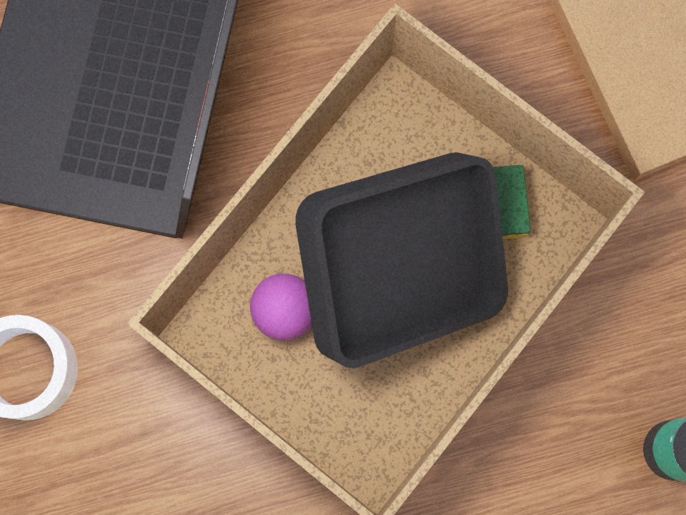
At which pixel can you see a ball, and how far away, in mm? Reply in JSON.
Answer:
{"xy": [281, 307], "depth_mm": 1173}

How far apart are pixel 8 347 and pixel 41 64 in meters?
0.30

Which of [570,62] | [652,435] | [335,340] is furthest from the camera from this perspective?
[570,62]

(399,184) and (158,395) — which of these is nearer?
(399,184)

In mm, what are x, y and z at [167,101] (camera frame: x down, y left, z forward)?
(-163, 184, 1269)

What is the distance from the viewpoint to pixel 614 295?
4.077 ft

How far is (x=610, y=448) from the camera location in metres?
1.22

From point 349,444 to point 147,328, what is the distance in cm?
23.4

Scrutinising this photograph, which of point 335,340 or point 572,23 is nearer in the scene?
point 335,340

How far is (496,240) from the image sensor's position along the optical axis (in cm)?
118.9

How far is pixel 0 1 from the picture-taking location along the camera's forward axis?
1302mm

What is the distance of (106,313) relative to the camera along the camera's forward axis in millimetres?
1243

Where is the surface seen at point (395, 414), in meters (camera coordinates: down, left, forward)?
(0.158, -0.053, 1.220)

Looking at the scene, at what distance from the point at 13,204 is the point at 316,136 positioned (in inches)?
12.72

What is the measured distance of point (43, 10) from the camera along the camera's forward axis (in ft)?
4.22

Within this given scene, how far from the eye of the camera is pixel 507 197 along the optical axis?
4.035 feet

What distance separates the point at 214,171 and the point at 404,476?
0.37 m

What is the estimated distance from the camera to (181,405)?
1.23 metres
